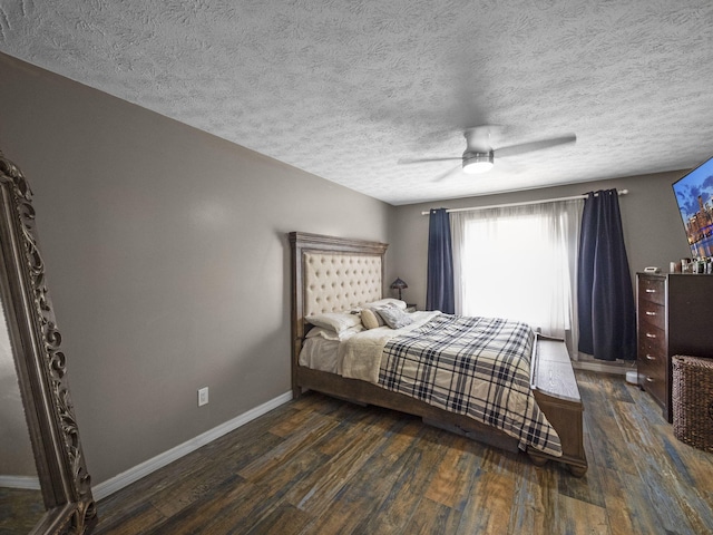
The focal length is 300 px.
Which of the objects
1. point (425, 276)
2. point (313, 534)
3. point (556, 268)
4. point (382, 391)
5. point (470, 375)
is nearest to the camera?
point (313, 534)

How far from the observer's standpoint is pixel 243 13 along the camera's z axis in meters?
1.19

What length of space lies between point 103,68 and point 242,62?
2.39ft

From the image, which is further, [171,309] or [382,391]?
[382,391]

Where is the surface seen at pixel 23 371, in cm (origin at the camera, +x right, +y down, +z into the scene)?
(-131, 41, 119)

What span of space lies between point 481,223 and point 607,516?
11.1ft

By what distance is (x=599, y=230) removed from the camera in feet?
11.6

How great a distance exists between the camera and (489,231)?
4.24m

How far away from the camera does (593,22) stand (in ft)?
4.09

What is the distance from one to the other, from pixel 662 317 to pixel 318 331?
10.2ft

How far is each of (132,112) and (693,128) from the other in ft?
13.0

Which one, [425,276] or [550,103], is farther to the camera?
[425,276]

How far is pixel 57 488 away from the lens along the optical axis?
1.20m

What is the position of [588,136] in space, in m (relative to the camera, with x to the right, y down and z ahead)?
(1.84, -1.04, 2.38)

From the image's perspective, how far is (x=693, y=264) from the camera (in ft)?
8.45

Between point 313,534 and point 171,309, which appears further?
point 171,309

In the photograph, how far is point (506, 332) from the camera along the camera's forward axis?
3023mm

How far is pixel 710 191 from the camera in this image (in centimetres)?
230

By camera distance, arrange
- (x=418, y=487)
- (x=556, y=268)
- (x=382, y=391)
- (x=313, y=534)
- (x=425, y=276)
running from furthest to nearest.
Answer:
1. (x=425, y=276)
2. (x=556, y=268)
3. (x=382, y=391)
4. (x=418, y=487)
5. (x=313, y=534)

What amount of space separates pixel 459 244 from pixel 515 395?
8.89ft

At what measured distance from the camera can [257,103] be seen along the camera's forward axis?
187 cm

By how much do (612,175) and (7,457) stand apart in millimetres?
5105

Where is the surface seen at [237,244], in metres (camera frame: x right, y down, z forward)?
(-0.99, -0.19, 2.52)
